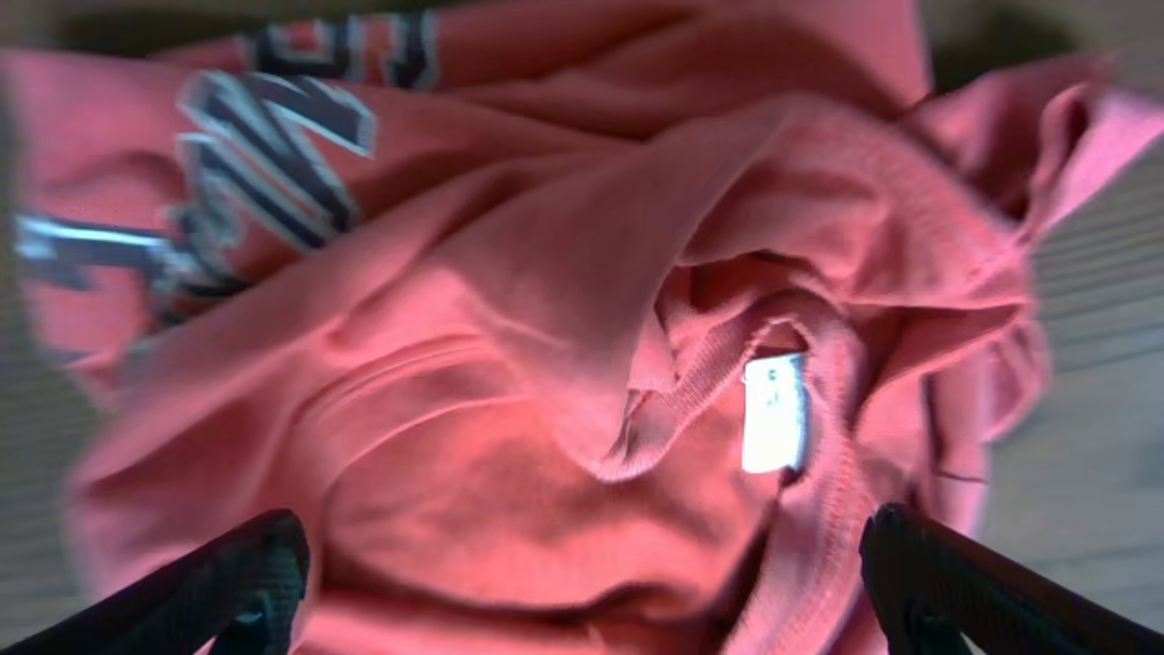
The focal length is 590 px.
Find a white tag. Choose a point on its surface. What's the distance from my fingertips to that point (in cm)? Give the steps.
Where the fingertips would meet: pixel (580, 537), depth ≈ 9.5 cm
White tag: pixel (773, 373), depth ≈ 15.2 cm
Forward = object depth − fingertip depth = 15.2 − 9.5 = 5.7 cm
Right of the fingertips ≈ 4.9 cm
Down from the fingertips ≈ -2.2 cm
Straight-line distance = √(forward² + right² + down²) = √(5.7² + 4.9² + (-2.2)²) = 7.8 cm
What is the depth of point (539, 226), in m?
0.13
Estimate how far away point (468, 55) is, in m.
0.15
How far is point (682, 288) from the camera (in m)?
0.14
